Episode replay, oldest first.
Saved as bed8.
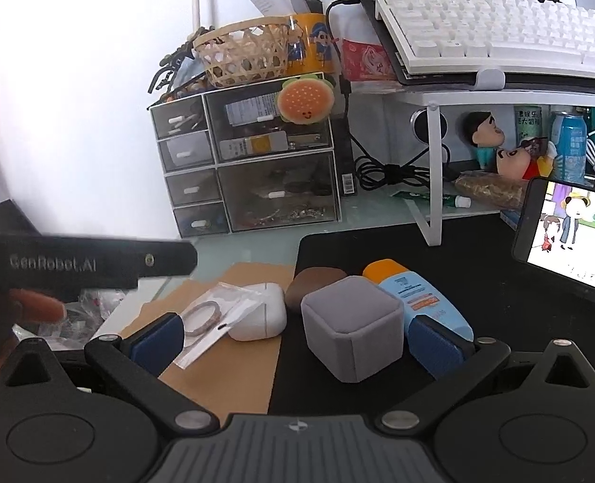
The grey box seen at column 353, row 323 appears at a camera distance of 19.0 centimetres.
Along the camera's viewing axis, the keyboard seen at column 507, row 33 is 24.7 centimetres out.
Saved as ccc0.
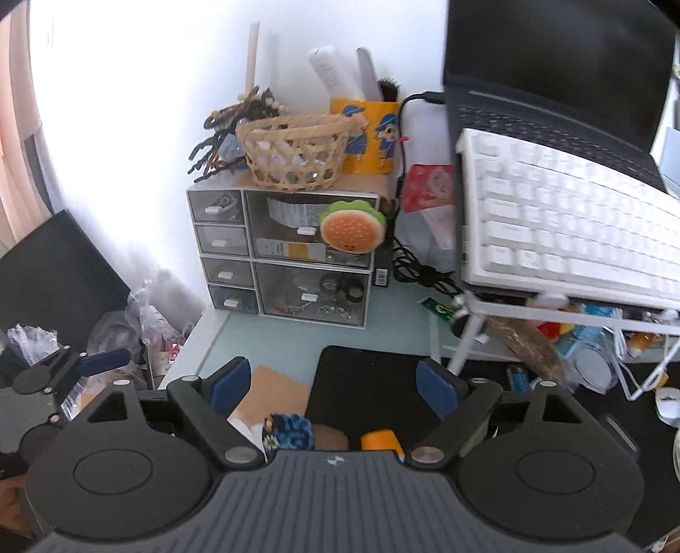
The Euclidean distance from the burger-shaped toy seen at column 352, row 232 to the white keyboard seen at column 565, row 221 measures 19.5 centimetres.
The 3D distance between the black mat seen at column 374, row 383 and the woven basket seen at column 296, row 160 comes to 25.1 centimetres.
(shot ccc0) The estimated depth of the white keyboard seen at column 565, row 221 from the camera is 19.9 centimetres.
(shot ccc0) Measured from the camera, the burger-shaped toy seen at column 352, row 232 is 29.8 centimetres away.
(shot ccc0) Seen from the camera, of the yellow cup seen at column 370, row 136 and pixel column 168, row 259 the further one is pixel column 168, row 259.
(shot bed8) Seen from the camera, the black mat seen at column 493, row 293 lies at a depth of 24.9 centimetres.
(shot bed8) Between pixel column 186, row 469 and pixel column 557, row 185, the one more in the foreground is pixel column 186, row 469.
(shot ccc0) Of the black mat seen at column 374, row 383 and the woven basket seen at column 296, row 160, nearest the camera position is the woven basket.
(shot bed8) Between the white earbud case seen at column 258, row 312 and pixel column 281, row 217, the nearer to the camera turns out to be the white earbud case seen at column 258, row 312.
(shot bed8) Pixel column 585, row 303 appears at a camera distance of 20.3 centimetres.
